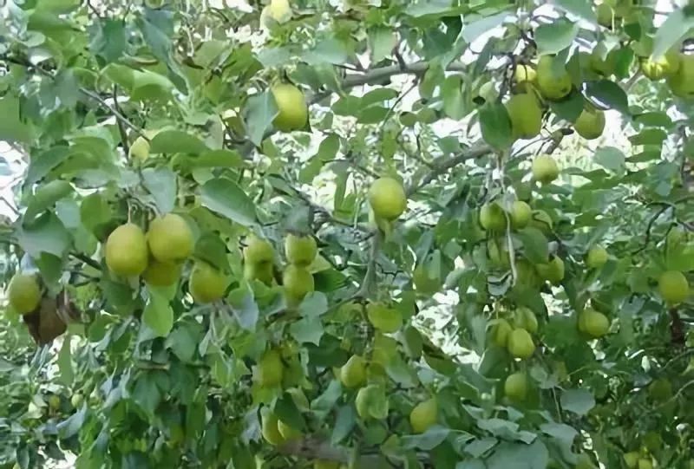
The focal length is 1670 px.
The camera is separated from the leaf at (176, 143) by 2282 millimeters.
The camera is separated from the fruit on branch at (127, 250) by 2261 millimeters.
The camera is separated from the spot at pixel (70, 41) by 2610 millimeters.
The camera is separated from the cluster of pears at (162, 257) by 2270 millimeters.
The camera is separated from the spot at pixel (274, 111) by 2480 millimeters.
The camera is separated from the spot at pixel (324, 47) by 2558 millimeters.
